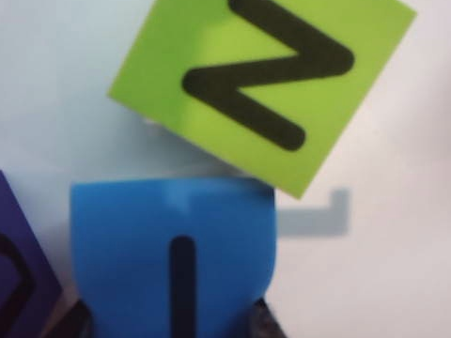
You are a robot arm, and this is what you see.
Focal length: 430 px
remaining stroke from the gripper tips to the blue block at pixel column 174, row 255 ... 0.4 inches
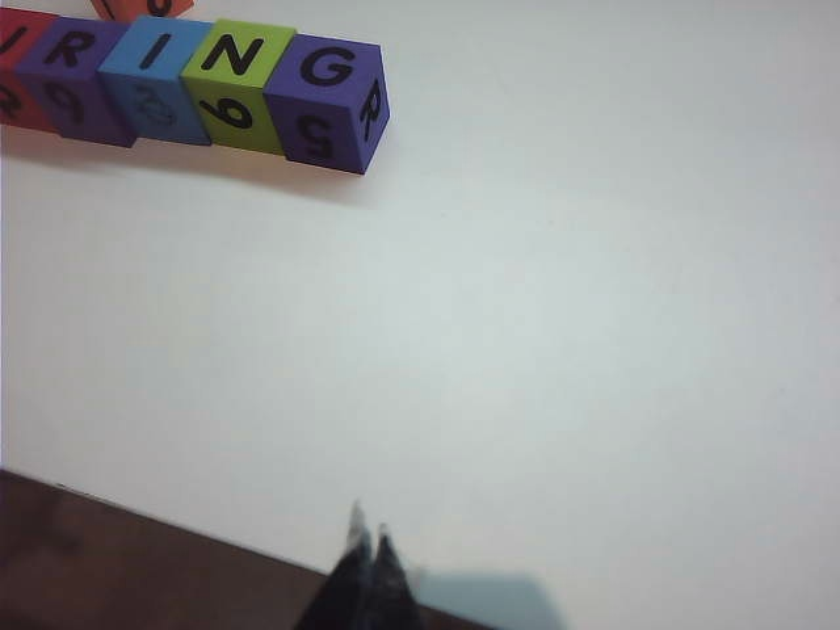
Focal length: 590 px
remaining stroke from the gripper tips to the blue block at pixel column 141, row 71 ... 11.2 inches
